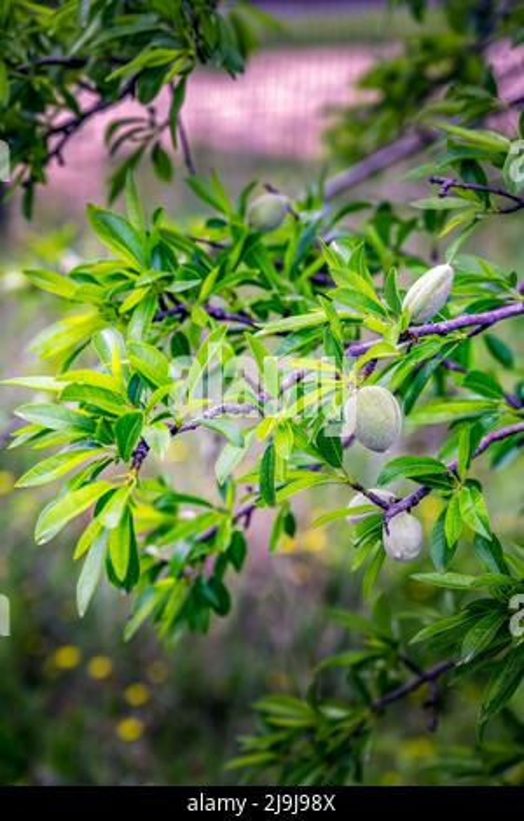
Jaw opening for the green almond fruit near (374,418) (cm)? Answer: 3.0 cm.
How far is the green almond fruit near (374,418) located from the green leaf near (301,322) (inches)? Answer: 2.4 in.
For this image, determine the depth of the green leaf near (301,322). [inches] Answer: 25.9 in.
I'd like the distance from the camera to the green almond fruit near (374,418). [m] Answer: 0.637 m.
